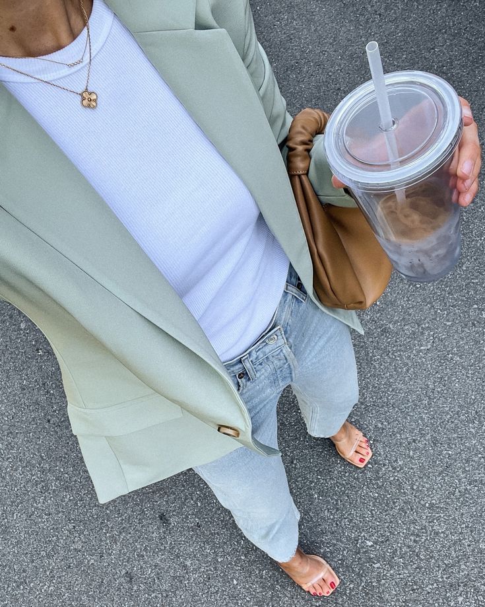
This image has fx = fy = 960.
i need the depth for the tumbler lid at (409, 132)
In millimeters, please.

672 millimeters

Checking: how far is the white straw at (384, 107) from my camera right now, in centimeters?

64.4 centimeters

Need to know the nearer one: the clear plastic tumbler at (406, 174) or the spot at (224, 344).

the clear plastic tumbler at (406, 174)

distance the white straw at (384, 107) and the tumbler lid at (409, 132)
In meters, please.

0.037 meters

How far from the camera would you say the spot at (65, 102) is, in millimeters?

657 millimeters

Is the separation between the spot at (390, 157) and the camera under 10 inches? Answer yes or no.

no

